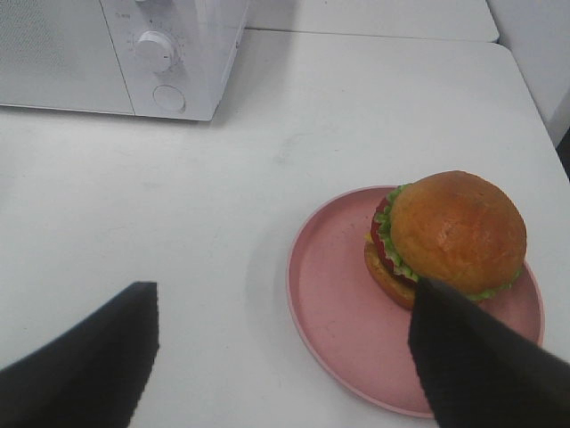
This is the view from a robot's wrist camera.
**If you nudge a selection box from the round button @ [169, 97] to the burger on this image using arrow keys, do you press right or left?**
right

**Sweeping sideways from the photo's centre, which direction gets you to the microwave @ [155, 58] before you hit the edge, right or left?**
left

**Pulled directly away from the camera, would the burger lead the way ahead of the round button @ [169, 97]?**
no

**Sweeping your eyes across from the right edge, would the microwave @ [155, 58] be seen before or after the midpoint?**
after

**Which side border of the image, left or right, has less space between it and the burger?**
right

